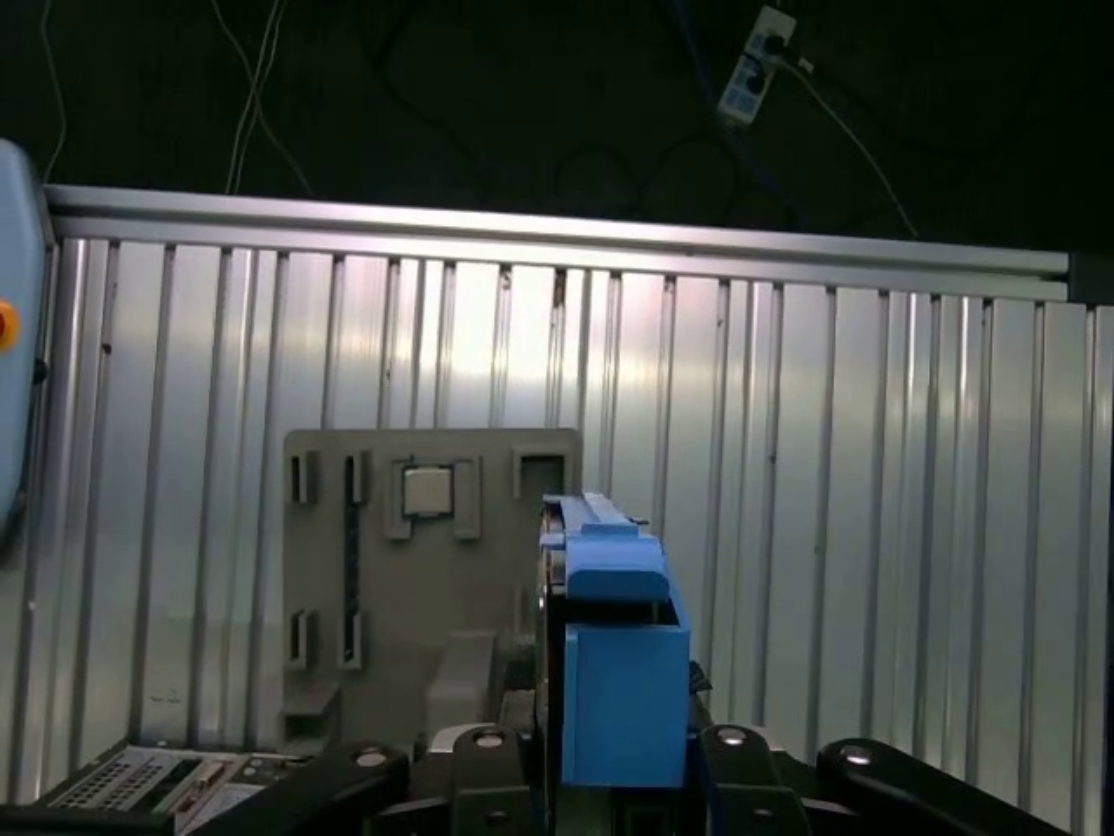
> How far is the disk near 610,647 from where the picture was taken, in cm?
11.2 cm
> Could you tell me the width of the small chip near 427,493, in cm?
3.2 cm
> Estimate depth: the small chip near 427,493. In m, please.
0.473 m
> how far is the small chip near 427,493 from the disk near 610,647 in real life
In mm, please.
374 mm
